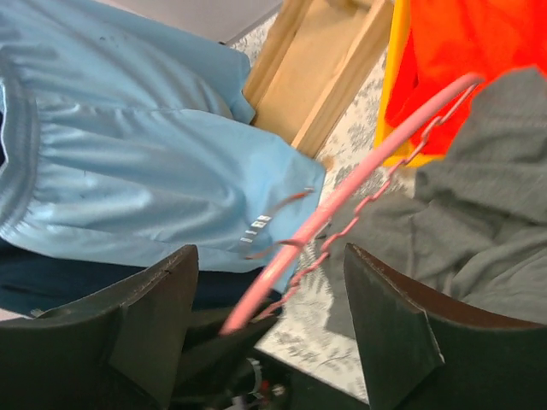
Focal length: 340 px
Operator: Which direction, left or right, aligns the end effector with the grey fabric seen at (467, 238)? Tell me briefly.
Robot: Right!
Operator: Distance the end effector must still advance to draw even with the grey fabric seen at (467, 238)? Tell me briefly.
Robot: Still 9.8 cm.
